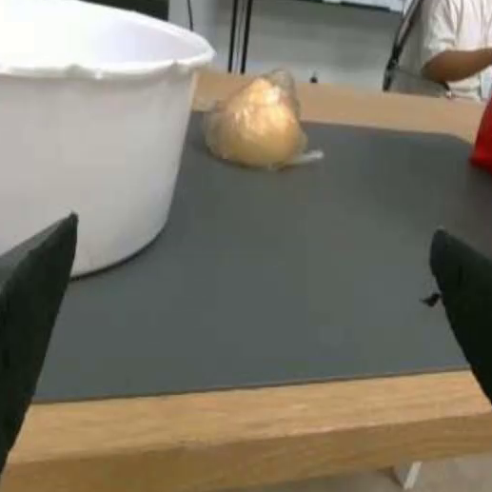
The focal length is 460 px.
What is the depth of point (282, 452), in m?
0.225
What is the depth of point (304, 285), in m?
0.328
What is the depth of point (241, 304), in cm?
29.8
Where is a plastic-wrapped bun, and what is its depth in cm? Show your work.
Location: (253, 129)
Edges: (205, 135), (298, 115)
Apparent span = √((298 − 205)² + (135 − 115)²) = 95 px
Actual span ≈ 8.9 cm
Depth = focal length × actual span / apparent span = 460 × 8.9 / 95 = 43.1 cm
